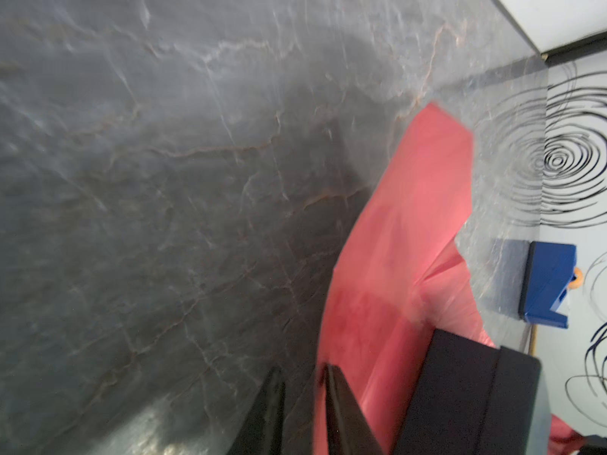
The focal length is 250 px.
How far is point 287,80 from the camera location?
0.388 feet

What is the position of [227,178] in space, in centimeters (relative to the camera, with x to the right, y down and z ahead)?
(-3.0, -1.8, 10.3)

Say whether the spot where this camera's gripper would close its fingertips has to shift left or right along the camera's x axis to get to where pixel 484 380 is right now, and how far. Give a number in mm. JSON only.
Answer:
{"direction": "right", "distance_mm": 137}

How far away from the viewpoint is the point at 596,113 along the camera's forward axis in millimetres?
545

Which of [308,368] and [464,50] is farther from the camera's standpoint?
[464,50]

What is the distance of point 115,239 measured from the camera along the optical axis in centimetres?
8.1

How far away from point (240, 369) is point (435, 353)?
186 mm

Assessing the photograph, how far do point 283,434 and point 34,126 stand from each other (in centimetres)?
15.0

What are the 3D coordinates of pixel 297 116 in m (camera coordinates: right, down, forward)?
(-0.003, -0.050, 0.123)

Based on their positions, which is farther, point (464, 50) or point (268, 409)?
point (464, 50)

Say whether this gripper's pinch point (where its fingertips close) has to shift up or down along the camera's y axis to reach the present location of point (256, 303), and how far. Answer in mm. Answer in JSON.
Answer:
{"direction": "up", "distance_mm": 20}

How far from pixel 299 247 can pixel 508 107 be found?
0.411 m

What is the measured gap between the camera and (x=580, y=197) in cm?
58.4

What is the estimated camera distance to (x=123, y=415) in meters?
0.084

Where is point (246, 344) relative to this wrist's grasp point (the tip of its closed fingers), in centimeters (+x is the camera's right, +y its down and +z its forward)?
(-2.6, -0.3, 1.7)

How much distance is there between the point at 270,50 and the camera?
112 mm

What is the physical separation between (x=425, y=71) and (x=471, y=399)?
23.8cm

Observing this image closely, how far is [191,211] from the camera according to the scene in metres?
0.095

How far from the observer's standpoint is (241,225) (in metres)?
0.108

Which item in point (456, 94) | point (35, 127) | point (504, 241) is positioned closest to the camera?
point (35, 127)

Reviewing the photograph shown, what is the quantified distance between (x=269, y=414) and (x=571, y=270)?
65.2 centimetres

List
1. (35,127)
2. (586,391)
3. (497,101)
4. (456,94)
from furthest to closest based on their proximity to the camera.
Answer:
(586,391)
(497,101)
(456,94)
(35,127)

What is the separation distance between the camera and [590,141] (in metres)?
0.558

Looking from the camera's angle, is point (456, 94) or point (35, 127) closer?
point (35, 127)

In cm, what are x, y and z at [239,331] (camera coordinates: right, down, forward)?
(-2.7, 4.2, 11.0)

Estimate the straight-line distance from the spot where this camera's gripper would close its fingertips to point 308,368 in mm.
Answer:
47
